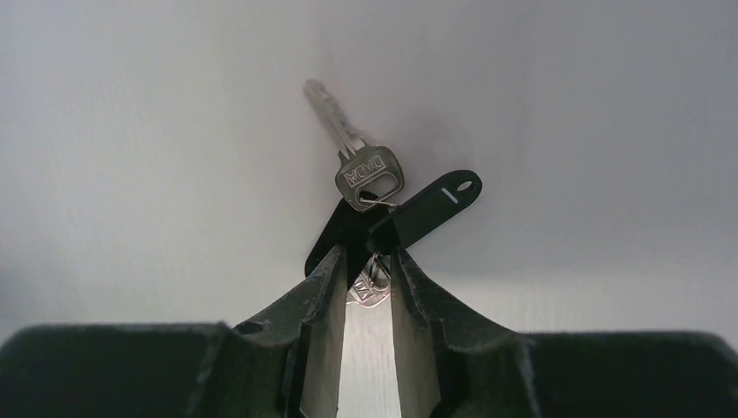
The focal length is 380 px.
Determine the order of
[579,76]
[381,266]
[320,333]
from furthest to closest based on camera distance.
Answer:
[381,266]
[579,76]
[320,333]

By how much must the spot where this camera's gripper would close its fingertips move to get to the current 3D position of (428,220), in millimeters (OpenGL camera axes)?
(23, 13, 7)

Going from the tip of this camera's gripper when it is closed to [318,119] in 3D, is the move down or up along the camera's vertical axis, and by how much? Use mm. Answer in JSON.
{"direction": "up", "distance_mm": 52}

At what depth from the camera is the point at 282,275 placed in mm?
162

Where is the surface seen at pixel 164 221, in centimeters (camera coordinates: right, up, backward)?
(-9.2, -0.5, -16.5)

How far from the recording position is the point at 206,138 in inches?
6.03

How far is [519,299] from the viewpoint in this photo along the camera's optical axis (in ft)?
0.483

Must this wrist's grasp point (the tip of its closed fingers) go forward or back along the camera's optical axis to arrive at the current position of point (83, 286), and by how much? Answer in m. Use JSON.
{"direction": "forward", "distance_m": 0.031}

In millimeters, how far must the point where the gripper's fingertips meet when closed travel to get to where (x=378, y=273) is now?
12

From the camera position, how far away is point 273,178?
0.500 ft

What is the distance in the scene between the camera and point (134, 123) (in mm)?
157

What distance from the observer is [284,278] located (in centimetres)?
16.2

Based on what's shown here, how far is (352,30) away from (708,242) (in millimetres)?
148

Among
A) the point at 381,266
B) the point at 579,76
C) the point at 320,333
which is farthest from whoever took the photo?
the point at 381,266

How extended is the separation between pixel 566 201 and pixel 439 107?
0.058m

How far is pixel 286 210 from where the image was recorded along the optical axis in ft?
0.506

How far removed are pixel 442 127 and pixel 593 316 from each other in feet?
0.307

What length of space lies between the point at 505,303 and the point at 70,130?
200mm

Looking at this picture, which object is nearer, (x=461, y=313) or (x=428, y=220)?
(x=461, y=313)

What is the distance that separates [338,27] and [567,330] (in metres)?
0.145

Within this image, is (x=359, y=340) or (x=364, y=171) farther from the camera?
(x=359, y=340)

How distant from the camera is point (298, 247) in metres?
0.157

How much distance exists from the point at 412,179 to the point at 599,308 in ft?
0.287

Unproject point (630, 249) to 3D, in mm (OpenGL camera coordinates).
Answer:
(95, -15, -136)

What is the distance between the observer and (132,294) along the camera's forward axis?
0.177 meters

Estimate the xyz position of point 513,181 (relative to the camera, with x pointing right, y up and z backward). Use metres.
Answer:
(0.052, 0.010, -0.138)
